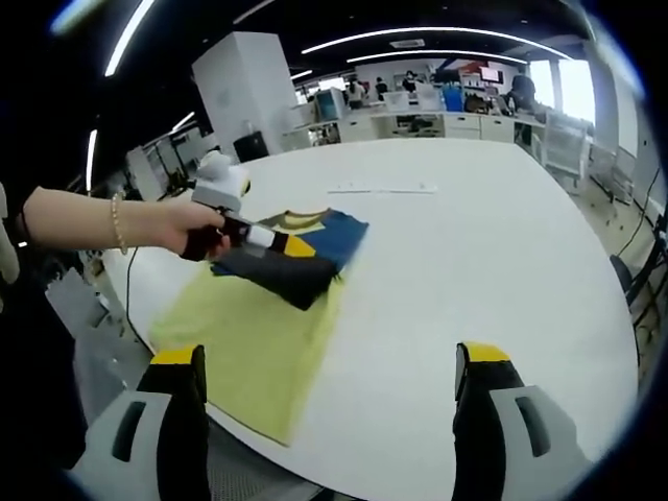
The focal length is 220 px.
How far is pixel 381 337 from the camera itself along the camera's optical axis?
0.246 meters

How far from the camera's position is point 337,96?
1.991 metres

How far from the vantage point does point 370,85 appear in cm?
480.5

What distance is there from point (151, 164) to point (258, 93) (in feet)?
13.714

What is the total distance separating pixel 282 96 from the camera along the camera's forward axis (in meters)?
2.662

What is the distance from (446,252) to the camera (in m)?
0.323

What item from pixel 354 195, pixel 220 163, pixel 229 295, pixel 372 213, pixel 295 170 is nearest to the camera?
pixel 220 163

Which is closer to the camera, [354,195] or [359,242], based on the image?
[359,242]

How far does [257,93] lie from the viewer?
2.271m

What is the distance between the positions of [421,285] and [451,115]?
86.05 inches

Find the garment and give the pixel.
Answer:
[304, 260]

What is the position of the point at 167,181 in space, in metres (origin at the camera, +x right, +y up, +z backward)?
(-4.343, 1.890, -4.559)

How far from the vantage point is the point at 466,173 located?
515mm

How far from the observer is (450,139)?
2.676ft

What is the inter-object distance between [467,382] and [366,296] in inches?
9.25

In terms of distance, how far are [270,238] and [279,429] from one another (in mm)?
232

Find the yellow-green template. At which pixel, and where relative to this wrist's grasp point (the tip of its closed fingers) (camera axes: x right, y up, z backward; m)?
[251,339], offset (-0.123, -0.071, -0.157)

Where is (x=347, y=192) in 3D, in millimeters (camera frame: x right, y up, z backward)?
(47, 157, -577)
